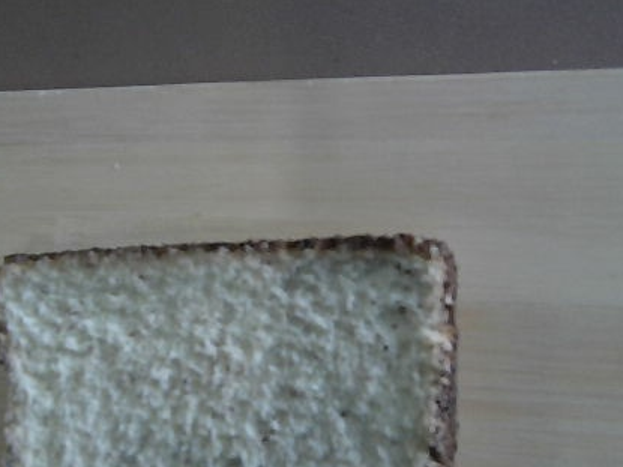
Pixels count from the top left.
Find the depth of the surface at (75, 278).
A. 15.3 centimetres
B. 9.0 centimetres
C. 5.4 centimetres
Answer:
A
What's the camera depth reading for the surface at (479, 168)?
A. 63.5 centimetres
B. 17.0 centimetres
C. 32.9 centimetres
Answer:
B
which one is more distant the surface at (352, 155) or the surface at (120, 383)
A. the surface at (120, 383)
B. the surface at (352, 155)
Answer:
B
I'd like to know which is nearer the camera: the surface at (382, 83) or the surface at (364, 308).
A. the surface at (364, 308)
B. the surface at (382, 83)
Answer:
A
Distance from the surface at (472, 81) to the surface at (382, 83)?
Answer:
2.2 centimetres
